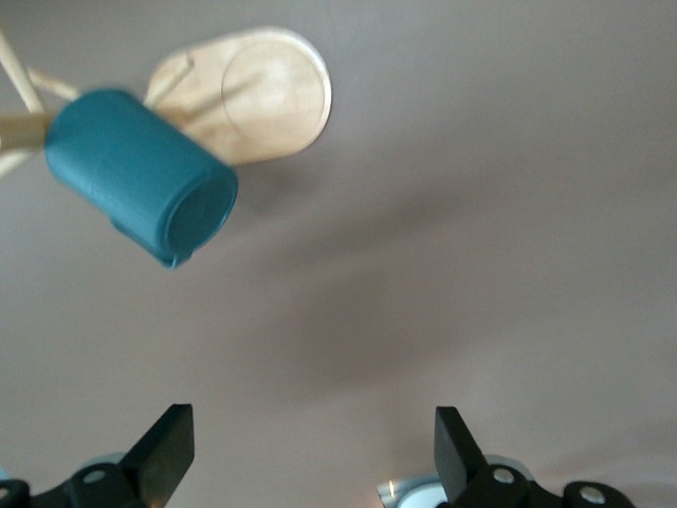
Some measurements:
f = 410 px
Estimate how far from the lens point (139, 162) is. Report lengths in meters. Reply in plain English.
Point (139, 162) sits about 0.245 meters away.
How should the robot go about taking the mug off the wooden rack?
Grip it gently around its body and slide it off along the peg without tipping the rack.
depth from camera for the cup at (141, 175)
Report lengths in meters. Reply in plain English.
The cup at (141, 175) sits about 0.244 meters away.
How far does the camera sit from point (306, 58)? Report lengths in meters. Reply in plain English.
Roughly 0.460 meters.
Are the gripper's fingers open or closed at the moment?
Open, spread wide apart
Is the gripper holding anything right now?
No, its black fingers are apart with nothing gripped between them.
